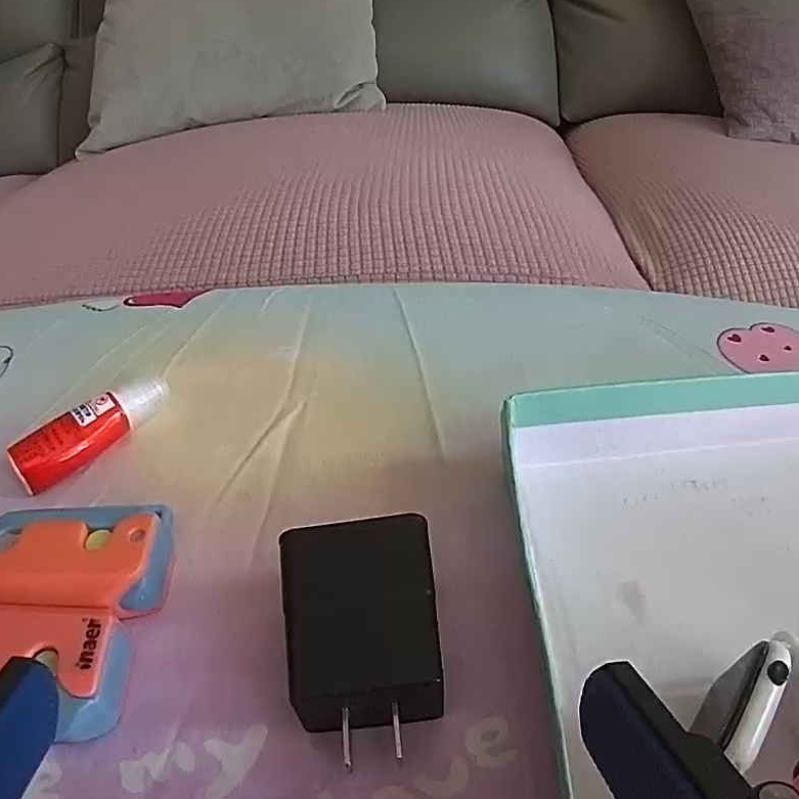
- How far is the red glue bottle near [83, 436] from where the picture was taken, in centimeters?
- 24.6 centimeters
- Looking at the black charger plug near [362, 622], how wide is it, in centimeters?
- 3.8 centimeters
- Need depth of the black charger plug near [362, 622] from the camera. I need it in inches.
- 6.1 inches
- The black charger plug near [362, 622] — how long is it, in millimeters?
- 56 millimeters
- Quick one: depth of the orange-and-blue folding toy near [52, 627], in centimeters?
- 17.5 centimeters
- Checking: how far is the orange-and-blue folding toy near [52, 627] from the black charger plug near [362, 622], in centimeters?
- 9.4 centimeters
